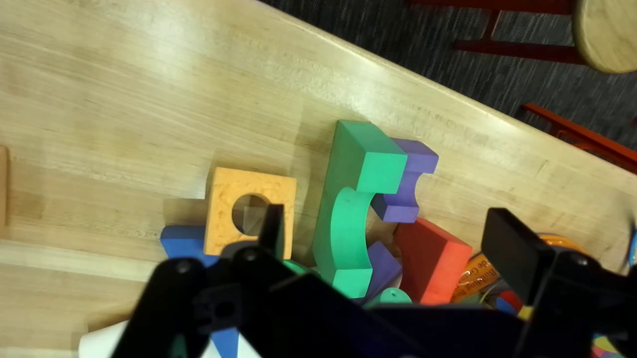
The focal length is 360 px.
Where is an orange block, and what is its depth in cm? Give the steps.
Location: (436, 254)
Endpoints: (401, 252), (459, 279)
Size in the image = √((459 - 401)² + (279 - 252)²) = 64 px
Actual size ≈ 6.5 cm
Distance = focal length × actual size / size in the image = 360 × 6.5 / 64 = 36.6 cm
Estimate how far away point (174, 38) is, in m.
0.284
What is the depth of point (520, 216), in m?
0.470
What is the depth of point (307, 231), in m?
0.396
